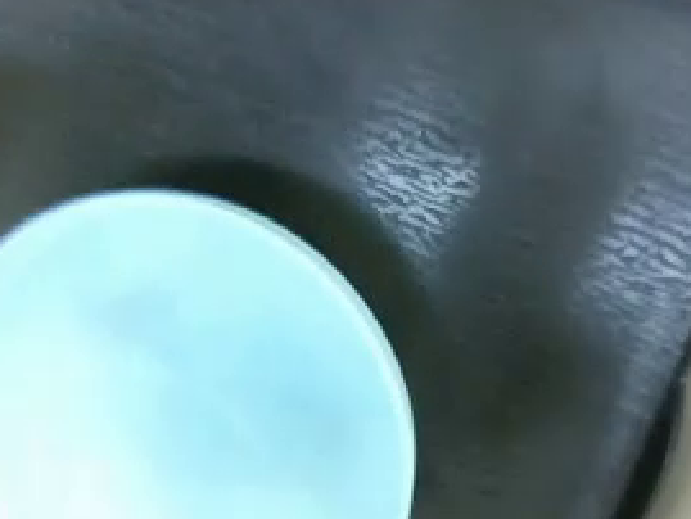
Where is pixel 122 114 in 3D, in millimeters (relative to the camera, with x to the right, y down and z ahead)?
(-59, -39, 241)

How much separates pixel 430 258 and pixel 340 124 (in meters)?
0.040

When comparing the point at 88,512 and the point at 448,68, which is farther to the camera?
the point at 448,68

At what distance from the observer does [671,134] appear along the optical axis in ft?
0.718

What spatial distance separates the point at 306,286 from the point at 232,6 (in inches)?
3.39

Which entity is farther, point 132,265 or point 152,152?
point 152,152

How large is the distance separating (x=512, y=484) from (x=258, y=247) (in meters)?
0.103

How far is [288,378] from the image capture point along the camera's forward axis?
191 millimetres

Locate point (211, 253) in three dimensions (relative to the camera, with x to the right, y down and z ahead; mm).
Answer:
(-27, -2, 189)

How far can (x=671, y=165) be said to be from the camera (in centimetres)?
22.0

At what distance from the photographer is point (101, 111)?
0.242 m

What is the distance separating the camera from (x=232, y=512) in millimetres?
198

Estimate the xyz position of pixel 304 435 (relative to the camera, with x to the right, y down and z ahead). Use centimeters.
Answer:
(-0.9, 3.7, 19.3)

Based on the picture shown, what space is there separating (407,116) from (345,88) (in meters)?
0.017

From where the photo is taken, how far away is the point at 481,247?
0.758ft

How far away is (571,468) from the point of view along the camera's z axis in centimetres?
23.7

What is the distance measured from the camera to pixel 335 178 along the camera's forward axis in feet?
0.768

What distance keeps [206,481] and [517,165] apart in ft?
0.347

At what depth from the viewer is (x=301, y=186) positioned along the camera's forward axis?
0.775 feet

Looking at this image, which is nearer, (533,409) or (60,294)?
(60,294)

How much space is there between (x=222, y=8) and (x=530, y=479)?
147mm
